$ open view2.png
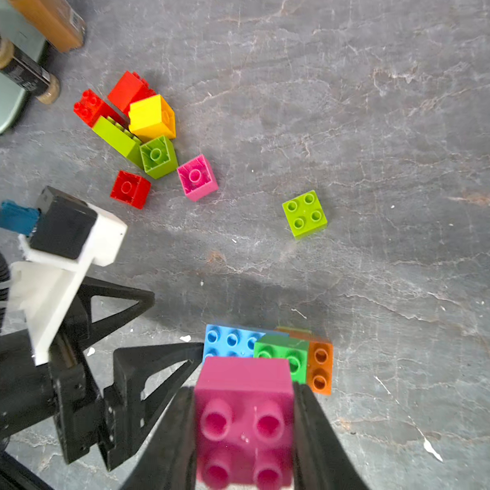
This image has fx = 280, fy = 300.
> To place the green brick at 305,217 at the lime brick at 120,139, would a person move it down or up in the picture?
Up.
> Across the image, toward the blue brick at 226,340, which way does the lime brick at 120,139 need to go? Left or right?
Right.
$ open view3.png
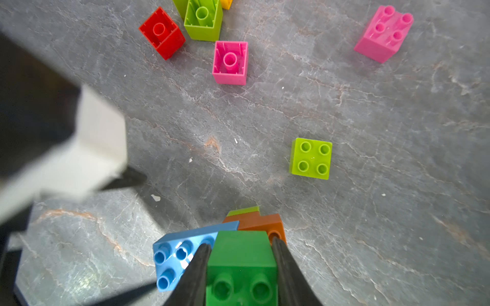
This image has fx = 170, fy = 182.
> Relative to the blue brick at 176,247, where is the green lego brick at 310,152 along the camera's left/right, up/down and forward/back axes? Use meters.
0.109 metres right, then 0.063 metres up, then 0.033 metres forward.
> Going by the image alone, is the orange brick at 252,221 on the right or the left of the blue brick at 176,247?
Right.
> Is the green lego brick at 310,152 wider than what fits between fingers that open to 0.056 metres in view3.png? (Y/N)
N.
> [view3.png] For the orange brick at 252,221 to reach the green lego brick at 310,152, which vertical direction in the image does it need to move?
Up.
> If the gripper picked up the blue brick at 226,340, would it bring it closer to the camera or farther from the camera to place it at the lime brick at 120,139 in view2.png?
Farther.
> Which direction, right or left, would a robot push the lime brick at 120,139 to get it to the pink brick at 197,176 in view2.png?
Right.
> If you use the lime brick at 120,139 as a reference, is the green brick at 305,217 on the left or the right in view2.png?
Right.
